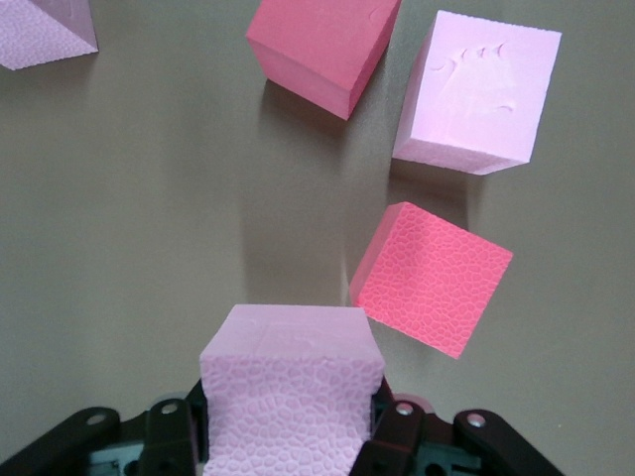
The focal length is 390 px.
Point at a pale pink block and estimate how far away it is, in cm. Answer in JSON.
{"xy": [292, 374], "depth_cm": 12.4}
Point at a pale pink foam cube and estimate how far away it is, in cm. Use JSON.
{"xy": [41, 30], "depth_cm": 21.7}
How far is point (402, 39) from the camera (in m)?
0.242
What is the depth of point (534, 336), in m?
0.251
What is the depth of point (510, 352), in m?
0.252
